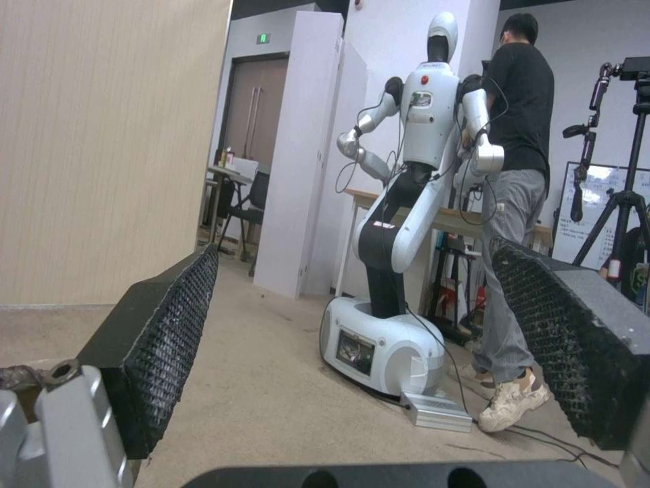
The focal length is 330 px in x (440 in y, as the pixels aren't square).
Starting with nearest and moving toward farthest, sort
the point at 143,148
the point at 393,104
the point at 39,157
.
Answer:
the point at 39,157 < the point at 143,148 < the point at 393,104

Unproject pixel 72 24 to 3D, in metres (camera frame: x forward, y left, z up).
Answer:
(1.102, 0.847, 0.554)

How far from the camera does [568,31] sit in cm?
353.0

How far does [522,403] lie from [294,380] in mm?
847

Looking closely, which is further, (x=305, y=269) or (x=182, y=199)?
(x=305, y=269)

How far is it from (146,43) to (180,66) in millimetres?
156

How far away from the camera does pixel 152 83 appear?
53.06 inches

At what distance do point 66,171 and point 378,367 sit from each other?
1.250 m

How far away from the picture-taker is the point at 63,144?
112.7cm

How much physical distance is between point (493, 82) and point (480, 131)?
0.336m

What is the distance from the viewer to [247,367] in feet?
4.040

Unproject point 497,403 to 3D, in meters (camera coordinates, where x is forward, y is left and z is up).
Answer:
(1.237, -0.652, -0.451)

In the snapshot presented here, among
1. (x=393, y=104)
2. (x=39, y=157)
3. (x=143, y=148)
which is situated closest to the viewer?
(x=39, y=157)

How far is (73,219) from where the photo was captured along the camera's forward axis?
118.1 cm

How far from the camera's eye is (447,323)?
8.788 feet

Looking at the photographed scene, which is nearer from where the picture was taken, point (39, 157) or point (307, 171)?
point (39, 157)

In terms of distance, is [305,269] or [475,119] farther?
[305,269]

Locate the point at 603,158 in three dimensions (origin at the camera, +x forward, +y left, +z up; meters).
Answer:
(3.239, -2.772, 0.642)

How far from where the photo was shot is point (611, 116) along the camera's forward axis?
322.6 centimetres

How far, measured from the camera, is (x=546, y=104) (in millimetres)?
1507

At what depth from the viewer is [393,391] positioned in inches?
50.89

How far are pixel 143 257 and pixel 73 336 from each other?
0.405m

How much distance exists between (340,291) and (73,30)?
5.905 ft
